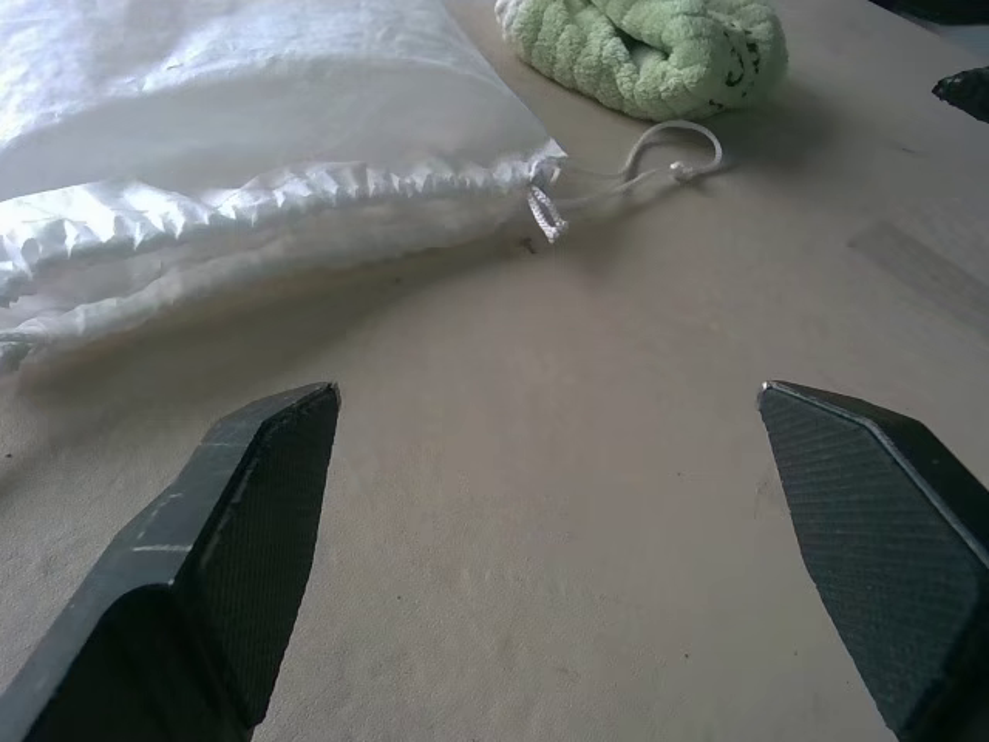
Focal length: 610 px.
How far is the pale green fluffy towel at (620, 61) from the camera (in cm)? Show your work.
Real span ≈ 13.5 cm
Edge pixels: (526, 61), (785, 61)
Span in the image = 785 - 526 = 259 px
Distance = focal length · real span / span in the image = 610 · 13.5 / 259 = 31.8 cm
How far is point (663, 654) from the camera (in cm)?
16.5
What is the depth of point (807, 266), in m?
0.280
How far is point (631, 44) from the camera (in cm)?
31.0
